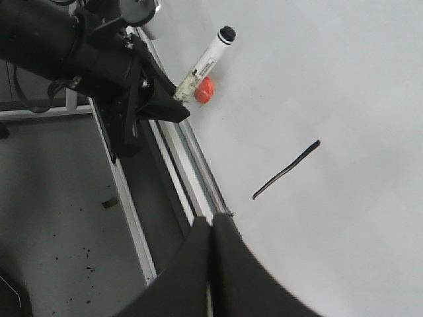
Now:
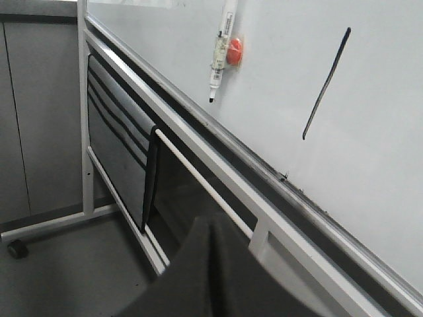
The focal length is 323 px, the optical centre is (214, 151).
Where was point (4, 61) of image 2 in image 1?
out of view
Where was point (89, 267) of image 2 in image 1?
[66, 160]
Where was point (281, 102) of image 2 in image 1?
[245, 154]
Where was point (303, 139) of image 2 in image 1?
[253, 198]
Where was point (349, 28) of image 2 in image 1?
[318, 141]
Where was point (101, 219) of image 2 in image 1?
[83, 116]
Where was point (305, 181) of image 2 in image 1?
[245, 230]
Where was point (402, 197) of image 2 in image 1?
[309, 300]
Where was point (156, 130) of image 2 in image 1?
hidden
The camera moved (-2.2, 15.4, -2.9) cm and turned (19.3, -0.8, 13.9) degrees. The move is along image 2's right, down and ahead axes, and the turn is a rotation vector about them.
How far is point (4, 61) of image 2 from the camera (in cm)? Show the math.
In image 1: out of view, so can't triangulate
Depth ~ 82.6 cm
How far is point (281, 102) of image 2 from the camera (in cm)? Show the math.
In image 1: (245, 154)
Lens distortion: small
Without the rotation = (245, 154) rotated by (-19.3, 0.8, -13.9) degrees = (265, 258)
Parallax in y = 258 - 102 = 156 px
Pixels from centre = 258 - 151 = 107 px
Depth = (focal length * move down - pixels from centre * move ahead) / parallax = (323 * 15.4 - 107 * (-2.9)) / 156 = (4974.2 - (-310.3)) / 156 = 5284.5 / 156 = 33.9 cm
